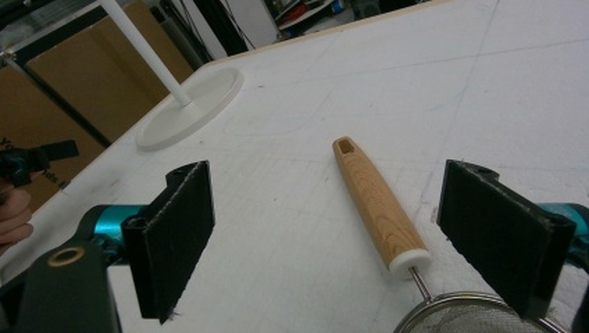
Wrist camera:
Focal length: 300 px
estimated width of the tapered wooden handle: 2.2 cm
